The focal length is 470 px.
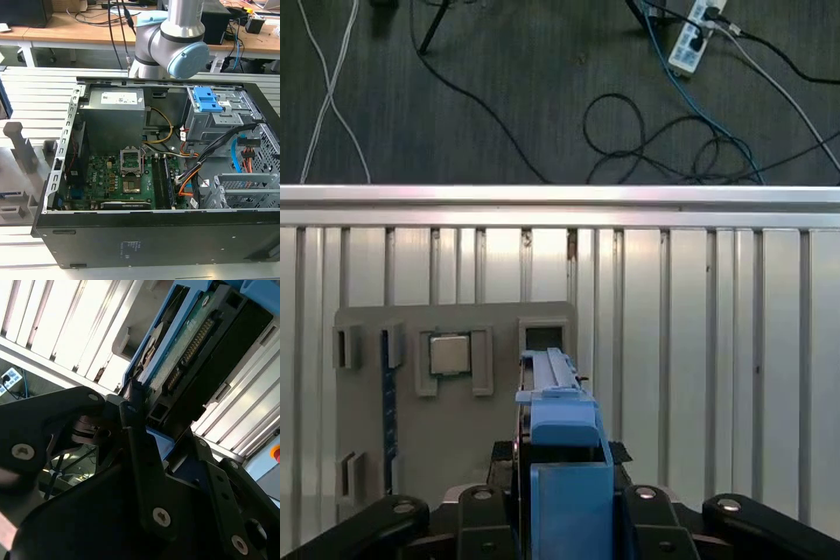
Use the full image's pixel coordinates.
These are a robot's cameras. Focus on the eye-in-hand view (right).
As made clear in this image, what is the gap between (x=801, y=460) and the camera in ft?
1.344

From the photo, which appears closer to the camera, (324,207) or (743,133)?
(324,207)

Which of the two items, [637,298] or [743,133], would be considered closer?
[637,298]

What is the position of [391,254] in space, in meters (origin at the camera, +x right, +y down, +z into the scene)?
(-0.150, -0.023, 0.402)

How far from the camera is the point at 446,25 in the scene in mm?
1249

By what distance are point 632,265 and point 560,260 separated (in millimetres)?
63

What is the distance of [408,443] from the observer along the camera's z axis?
0.383m

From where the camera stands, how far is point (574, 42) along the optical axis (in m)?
1.263

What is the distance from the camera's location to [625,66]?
4.161ft

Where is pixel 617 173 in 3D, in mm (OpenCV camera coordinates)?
(153, -286, 1261)

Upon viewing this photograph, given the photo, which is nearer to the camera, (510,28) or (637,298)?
(637,298)

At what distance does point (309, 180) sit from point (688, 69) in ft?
3.506

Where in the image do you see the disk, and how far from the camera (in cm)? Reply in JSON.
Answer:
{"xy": [566, 471], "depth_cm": 11.9}

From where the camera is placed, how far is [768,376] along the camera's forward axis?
409 millimetres

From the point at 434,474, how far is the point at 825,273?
14.86 inches

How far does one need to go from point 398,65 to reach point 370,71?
80 mm

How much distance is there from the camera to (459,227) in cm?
40.3

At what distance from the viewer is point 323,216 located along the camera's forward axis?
39.5cm
